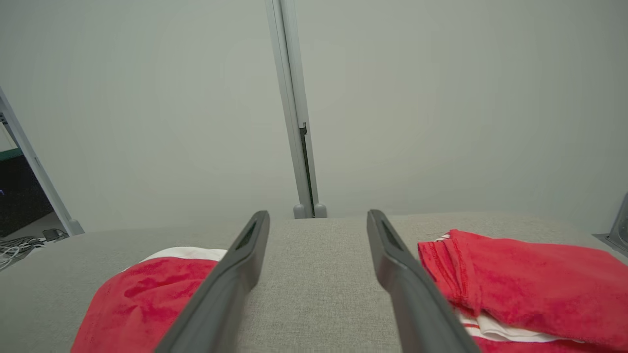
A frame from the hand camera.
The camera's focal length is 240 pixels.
Q1. Camera distance of the spot at pixel (305, 315)? Tell me briefly.
A1. Maybe 255 millimeters.

Q2. Which is the closer of the two, the striped garment at (529, 284) or the spot at pixel (190, 218)? Tell me briefly.
A2. the striped garment at (529, 284)

Q3. What is the depth value of the spot at pixel (85, 270)? Tell me briefly.
A3. The depth is 391 millimeters.

Q4. Compared with the spot at pixel (185, 204), is the spot at pixel (490, 37) farther from the camera?
A4. no

Q5. How far apart, point to point, are the spot at pixel (305, 315) and the spot at pixel (490, 37)? Tell me briefly.
A5. Close to 739 millimeters.

Q6. The spot at pixel (222, 205) vs the spot at pixel (331, 321), which is nearer the lens? Tell me briefly.
A6. The spot at pixel (331, 321) is the nearer one.

